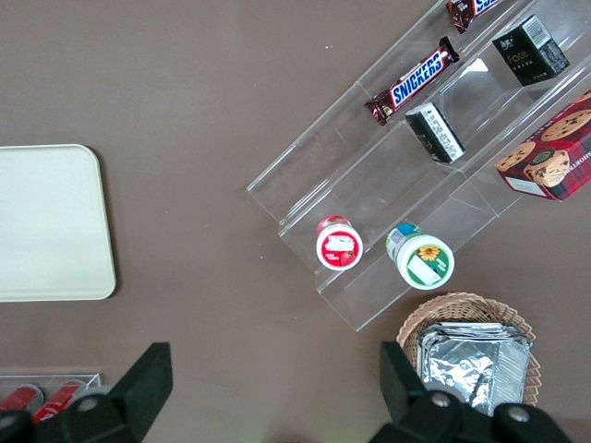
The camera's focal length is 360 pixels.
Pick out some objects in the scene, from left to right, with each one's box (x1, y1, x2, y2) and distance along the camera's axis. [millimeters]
white tray: [0, 145, 115, 302]; 606 mm
red soda can: [0, 384, 43, 413]; 634 mm
clear plastic bin: [0, 374, 102, 400]; 659 mm
clear acrylic display rack: [247, 0, 591, 330]; 490 mm
white red-labeled container: [317, 215, 363, 270]; 422 mm
chocolate bar: [365, 37, 459, 126]; 507 mm
white red-labeled container: [386, 223, 454, 290]; 357 mm
round wicker basket: [396, 293, 541, 406]; 594 mm
chocolate bar: [405, 102, 465, 163]; 420 mm
silver foil package: [417, 323, 531, 416]; 578 mm
chocolate bar: [493, 16, 570, 86]; 405 mm
red cookie box: [496, 90, 591, 200]; 336 mm

